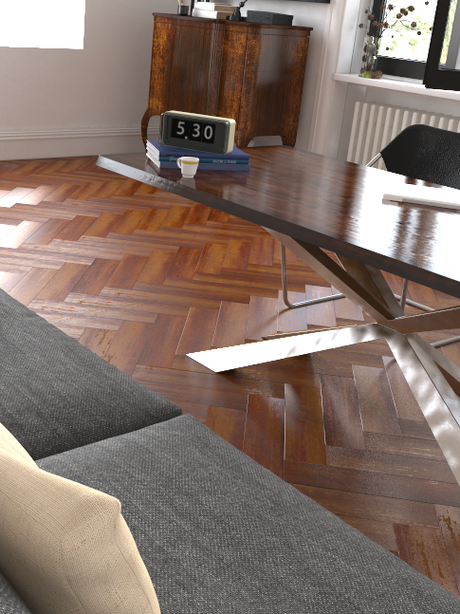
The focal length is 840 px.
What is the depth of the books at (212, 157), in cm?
321.2
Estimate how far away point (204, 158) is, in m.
3.209
